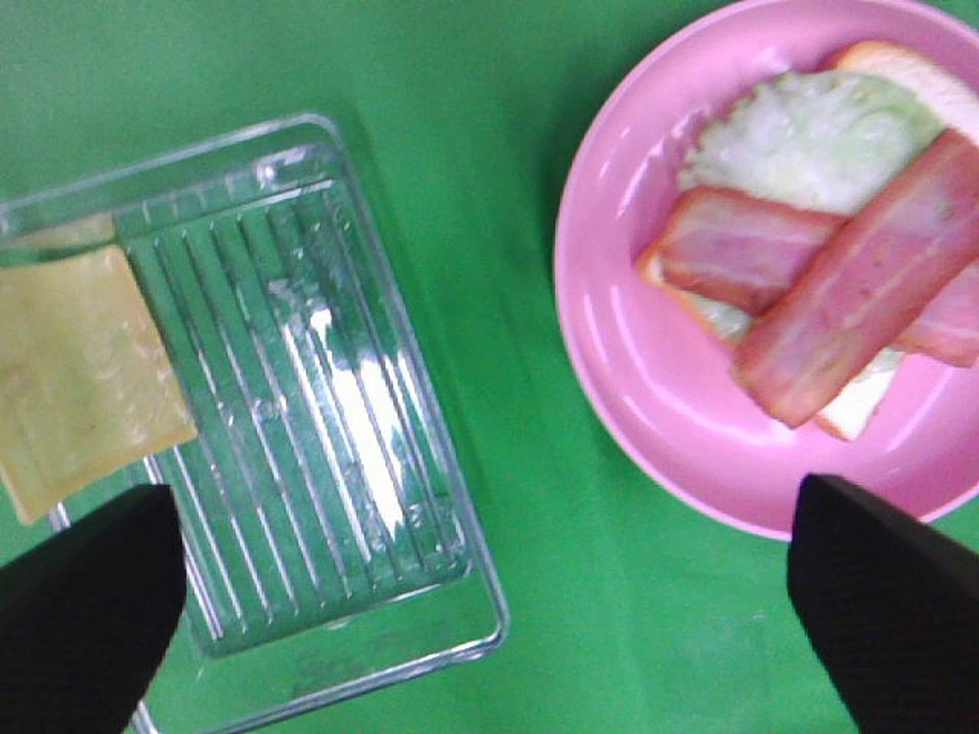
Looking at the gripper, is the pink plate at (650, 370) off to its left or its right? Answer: I'd say right.
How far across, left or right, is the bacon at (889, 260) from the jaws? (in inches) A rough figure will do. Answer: About 6 in right, I think.
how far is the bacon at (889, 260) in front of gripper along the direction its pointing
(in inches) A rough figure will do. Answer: About 7 in along the axis.
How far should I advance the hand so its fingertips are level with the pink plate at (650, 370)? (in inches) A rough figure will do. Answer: The pink plate at (650, 370): 7 in.
